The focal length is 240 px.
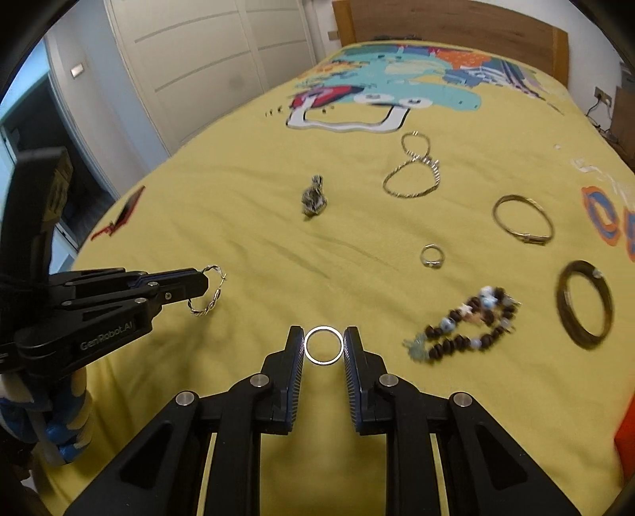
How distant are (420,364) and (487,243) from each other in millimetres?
116

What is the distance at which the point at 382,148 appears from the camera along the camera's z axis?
277 millimetres

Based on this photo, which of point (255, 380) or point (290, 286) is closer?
point (255, 380)

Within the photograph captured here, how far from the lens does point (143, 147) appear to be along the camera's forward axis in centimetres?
88.4

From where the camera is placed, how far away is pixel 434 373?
127 millimetres

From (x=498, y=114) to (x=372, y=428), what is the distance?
1.828ft

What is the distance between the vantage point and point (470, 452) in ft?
0.135

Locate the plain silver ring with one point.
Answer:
[324, 343]

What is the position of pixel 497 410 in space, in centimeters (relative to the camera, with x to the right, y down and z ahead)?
(10.4, 8.3, 10.1)

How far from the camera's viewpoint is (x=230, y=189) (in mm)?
303

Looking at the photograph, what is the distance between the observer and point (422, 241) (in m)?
0.185

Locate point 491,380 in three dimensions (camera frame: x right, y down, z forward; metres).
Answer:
(0.103, 0.067, 0.113)

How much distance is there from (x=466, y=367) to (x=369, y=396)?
8.9 centimetres

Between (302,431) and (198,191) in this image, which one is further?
(198,191)

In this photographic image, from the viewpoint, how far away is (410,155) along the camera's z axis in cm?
25.7

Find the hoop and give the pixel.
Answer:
[206, 292]

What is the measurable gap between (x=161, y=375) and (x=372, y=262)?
20.9cm

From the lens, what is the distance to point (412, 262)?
0.578 ft

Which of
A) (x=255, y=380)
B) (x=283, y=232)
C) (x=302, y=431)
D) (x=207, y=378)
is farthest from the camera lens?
(x=283, y=232)
